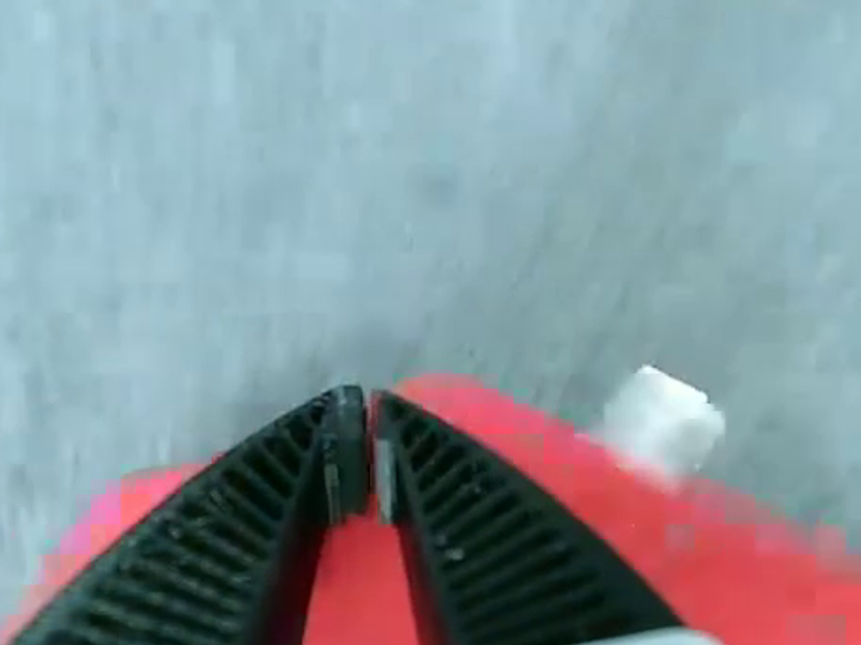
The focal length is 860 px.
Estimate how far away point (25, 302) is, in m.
0.171
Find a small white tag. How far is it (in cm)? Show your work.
Pixel: (665, 417)
Opposite edges: (616, 391), (706, 458)
Size in the image = √((706 − 616)² + (458 − 391)²) = 112 px
Physical size ≈ 2.4 cm
Depth = focal length × physical size / size in the image = 860 × 2.4 / 112 = 18.4 cm
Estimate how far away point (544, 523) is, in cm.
9.8
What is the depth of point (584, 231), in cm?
18.0
